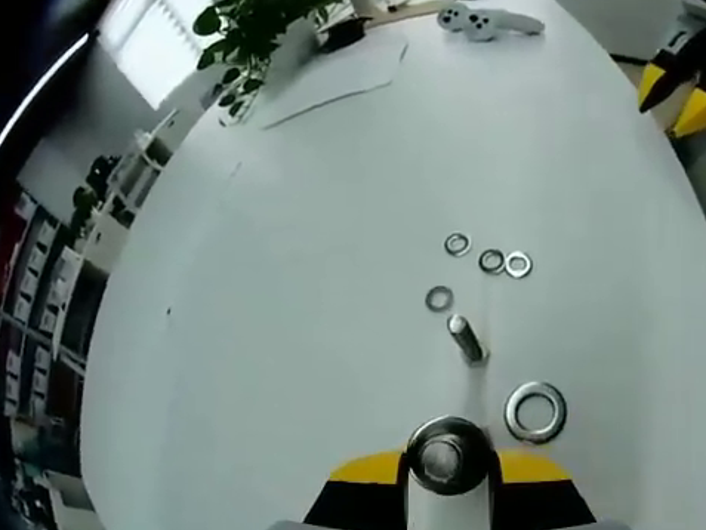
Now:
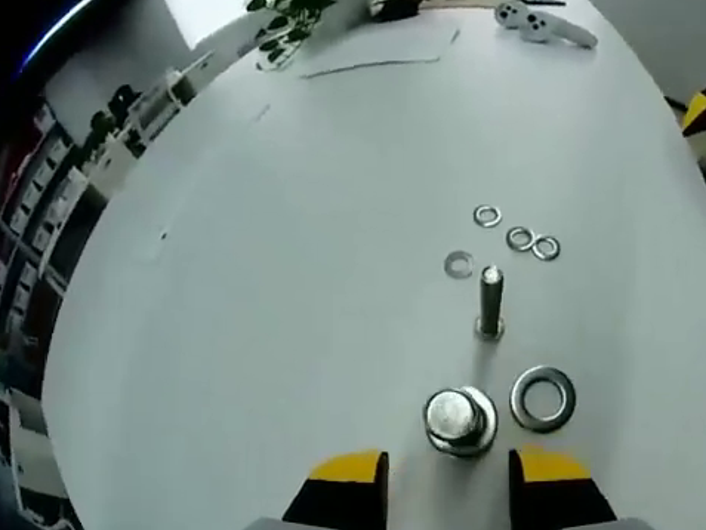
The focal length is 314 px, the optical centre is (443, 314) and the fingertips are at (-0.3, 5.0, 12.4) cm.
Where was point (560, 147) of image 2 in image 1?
[521, 153]
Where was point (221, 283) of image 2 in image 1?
[230, 347]
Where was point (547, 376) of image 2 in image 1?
[539, 391]
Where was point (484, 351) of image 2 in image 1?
[474, 375]
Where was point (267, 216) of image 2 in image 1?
[259, 278]
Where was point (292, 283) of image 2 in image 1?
[293, 338]
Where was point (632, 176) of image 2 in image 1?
[598, 169]
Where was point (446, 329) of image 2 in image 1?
[434, 360]
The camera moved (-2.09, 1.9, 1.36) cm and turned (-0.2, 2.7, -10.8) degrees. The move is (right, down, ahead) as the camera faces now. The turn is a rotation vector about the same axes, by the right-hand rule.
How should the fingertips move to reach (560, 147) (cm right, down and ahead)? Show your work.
Same point in image 1: (521, 153)
Lens distortion: too large to triangulate
Depth ≈ 23.6 cm
Right of the camera ≈ 10.3 cm
Down from the camera ≈ -14.8 cm
Offset = (right, down, depth) - fingertips = (10.3, -14.8, 23.6) - (-0.3, 5.0, 12.4) = (10.6, -19.8, 11.2) cm
Between the fingers? no
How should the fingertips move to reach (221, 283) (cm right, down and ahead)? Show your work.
Same point in image 1: (230, 347)
Lens distortion: too large to triangulate
Depth ≈ 22.0 cm
Right of the camera ≈ -19.2 cm
Down from the camera ≈ -2.6 cm
Offset = (right, down, depth) - fingertips = (-19.2, -2.6, 22.0) - (-0.3, 5.0, 12.4) = (-18.9, -7.6, 9.6) cm
Between the fingers? no
